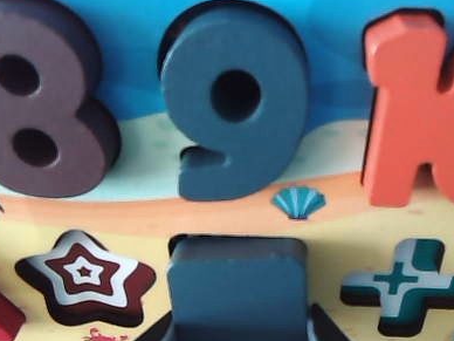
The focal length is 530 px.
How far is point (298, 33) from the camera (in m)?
0.10
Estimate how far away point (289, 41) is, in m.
0.09
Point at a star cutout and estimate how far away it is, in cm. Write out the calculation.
Position in the image: (84, 274)
Edges: (30, 255), (144, 315)
Apparent span = √((144 − 30)² + (315 − 255)²) = 129 px
Actual span ≈ 3.3 cm
Distance from the camera = focal length × actual span / apparent span = 530 × 3.3 / 129 = 13.6 cm
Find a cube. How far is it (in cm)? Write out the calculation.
Position in the image: (240, 290)
Edges: (171, 303), (307, 301)
Apparent span = √((307 − 171)² + (303 − 301)²) = 136 px
Actual span ≈ 3.1 cm
Distance from the camera = focal length × actual span / apparent span = 530 × 3.1 / 136 = 12.1 cm
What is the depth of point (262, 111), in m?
0.10
